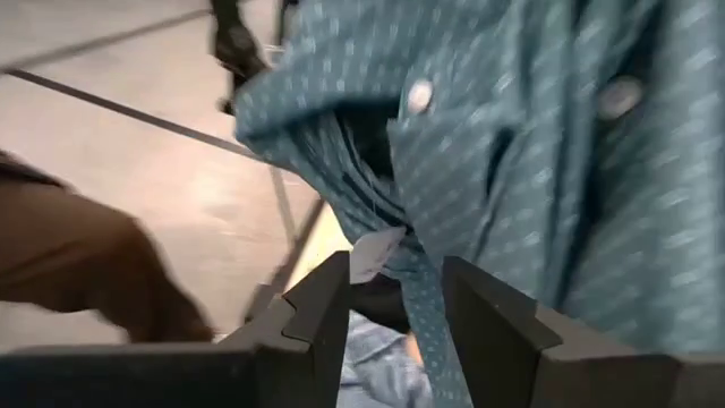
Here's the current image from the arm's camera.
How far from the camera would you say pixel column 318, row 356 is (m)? 0.063 m or so.
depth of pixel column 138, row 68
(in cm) Around 219.7 cm.
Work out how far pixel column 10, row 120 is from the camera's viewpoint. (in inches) Roughly 62.3 in from the viewpoint.
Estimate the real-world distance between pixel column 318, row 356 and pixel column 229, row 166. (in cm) Best guess: 178.5 cm.
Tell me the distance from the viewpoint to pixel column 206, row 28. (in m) Roughly 2.935 m from the viewpoint.
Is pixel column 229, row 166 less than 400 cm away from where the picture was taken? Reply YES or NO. YES.
